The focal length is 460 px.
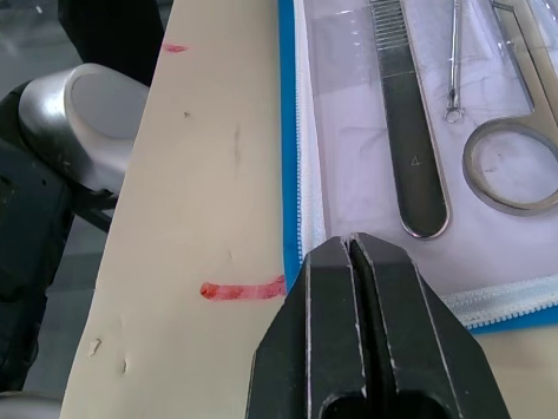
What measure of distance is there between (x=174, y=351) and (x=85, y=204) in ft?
0.893

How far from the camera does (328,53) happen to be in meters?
0.139

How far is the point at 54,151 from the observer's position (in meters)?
0.330

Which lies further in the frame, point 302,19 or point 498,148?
point 302,19

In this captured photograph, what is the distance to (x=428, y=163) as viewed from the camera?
0.360 ft

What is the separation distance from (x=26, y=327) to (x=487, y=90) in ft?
0.894

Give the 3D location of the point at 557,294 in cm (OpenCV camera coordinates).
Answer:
(5.5, 1.7, 8.7)

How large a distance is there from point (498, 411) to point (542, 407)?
0.112 ft

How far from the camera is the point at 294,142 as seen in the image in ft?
0.403

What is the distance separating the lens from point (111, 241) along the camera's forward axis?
0.124 metres

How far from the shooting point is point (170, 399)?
0.096 m

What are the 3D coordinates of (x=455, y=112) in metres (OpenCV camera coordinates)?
(0.044, -0.024, 0.115)

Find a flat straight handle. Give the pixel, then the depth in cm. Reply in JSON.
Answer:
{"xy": [409, 144], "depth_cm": 11.4}

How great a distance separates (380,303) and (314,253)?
28 millimetres

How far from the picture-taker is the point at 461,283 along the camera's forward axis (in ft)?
0.305

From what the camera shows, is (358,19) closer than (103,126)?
Yes

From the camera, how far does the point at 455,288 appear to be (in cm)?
9.3

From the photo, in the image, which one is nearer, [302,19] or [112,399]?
[112,399]
